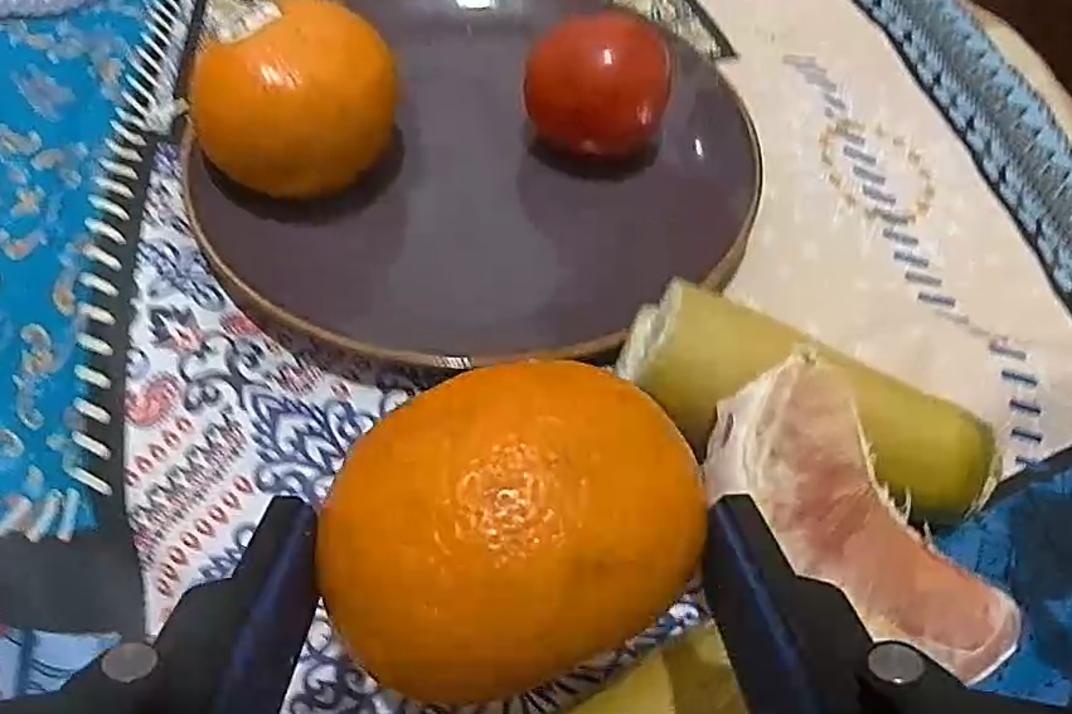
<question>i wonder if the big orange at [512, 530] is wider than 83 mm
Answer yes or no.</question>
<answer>No.</answer>
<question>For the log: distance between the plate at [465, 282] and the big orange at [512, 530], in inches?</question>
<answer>5.5 in.</answer>
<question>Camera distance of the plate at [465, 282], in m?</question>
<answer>0.232 m.</answer>
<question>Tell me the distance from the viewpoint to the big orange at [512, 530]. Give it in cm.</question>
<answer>9.6 cm.</answer>
